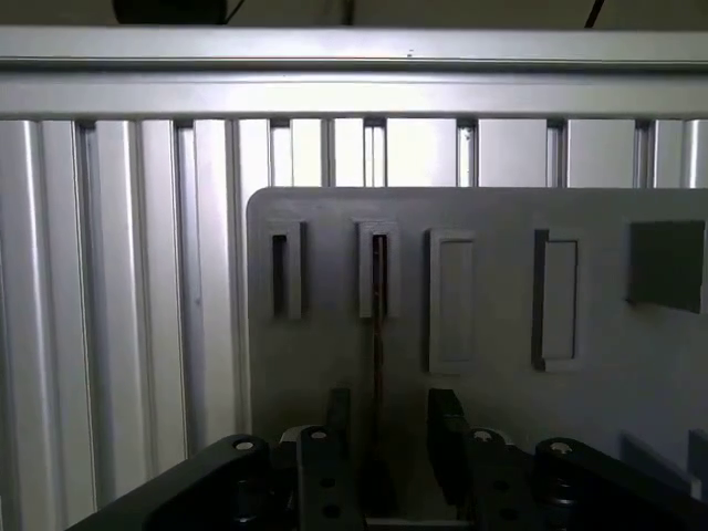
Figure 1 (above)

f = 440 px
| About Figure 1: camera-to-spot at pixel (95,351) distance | 185 millimetres. |
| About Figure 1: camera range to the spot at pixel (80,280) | 182 millimetres. |
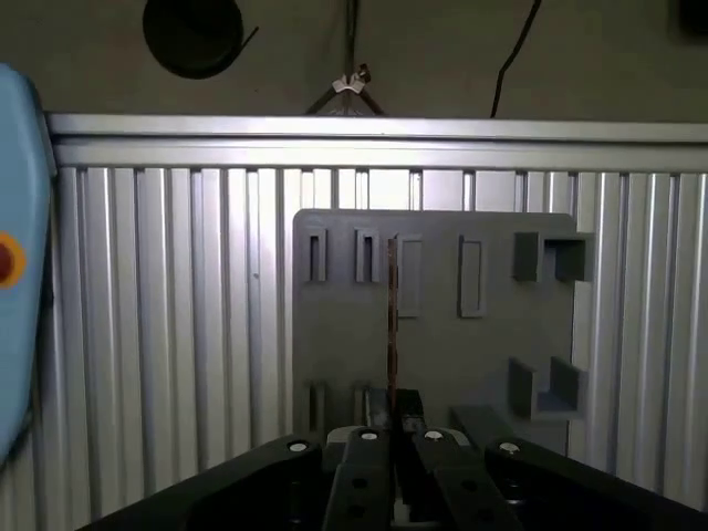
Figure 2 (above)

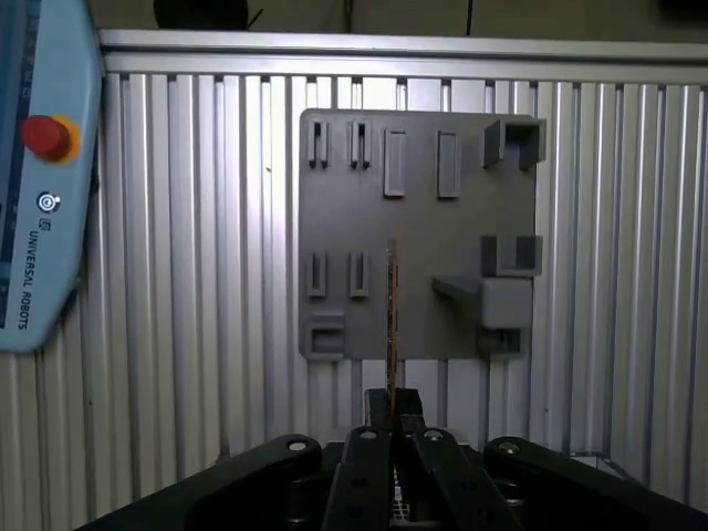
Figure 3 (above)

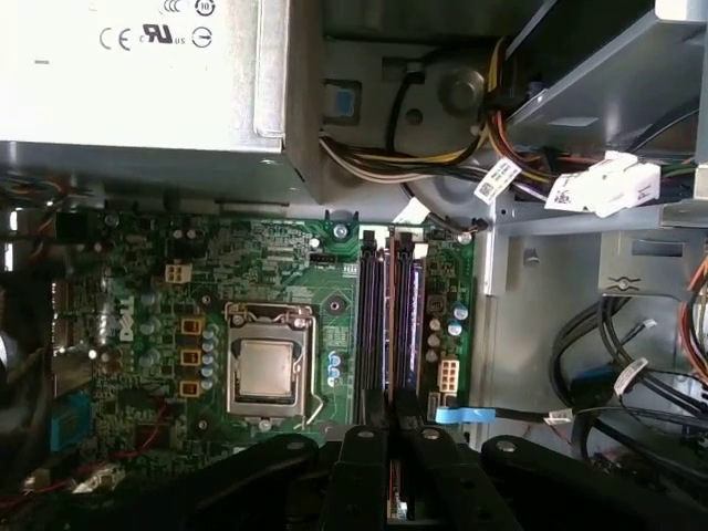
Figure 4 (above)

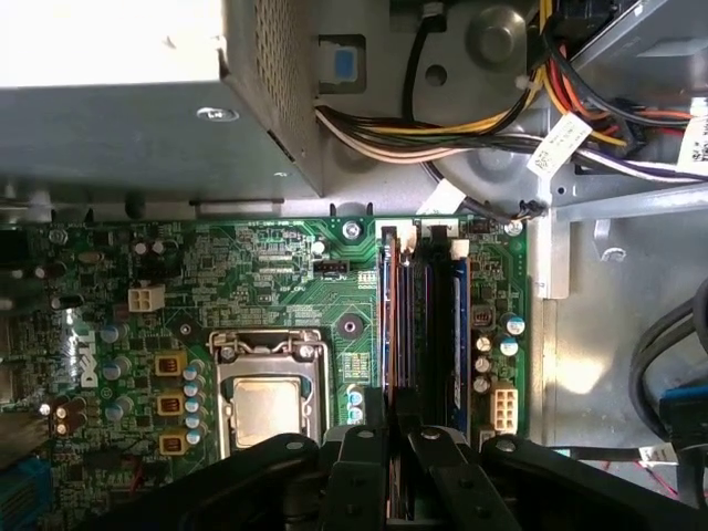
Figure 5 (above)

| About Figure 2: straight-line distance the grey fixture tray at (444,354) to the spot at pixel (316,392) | 95 millimetres. |
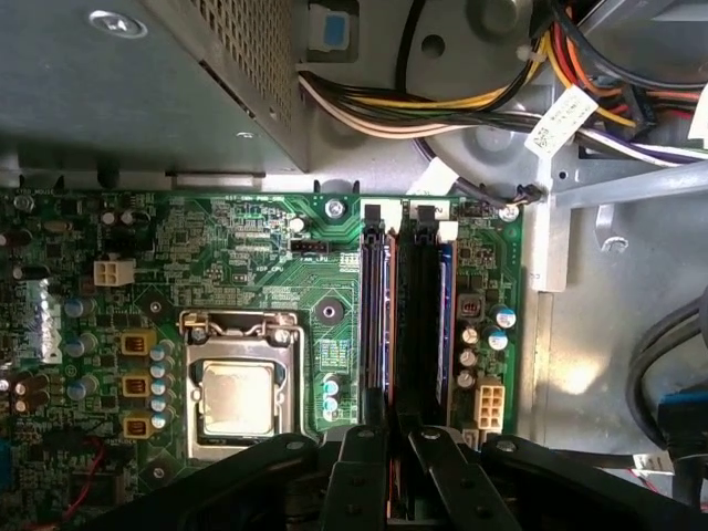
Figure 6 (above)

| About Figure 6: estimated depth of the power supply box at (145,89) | 78 millimetres. |
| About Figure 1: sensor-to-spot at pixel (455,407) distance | 140 millimetres. |
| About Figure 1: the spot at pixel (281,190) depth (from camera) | 175 millimetres. |
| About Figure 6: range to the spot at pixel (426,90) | 187 millimetres. |
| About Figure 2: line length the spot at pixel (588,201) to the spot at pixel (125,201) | 337 millimetres. |
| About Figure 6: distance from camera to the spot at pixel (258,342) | 184 millimetres. |
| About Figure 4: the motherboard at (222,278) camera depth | 254 millimetres. |
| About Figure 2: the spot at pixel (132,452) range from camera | 319 millimetres. |
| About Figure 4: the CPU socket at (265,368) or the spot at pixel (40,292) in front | The spot at pixel (40,292). |
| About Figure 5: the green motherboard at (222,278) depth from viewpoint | 197 millimetres. |
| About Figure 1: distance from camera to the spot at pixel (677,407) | 190 millimetres. |
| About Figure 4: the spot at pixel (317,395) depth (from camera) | 258 millimetres. |
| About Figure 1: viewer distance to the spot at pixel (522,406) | 186 millimetres. |
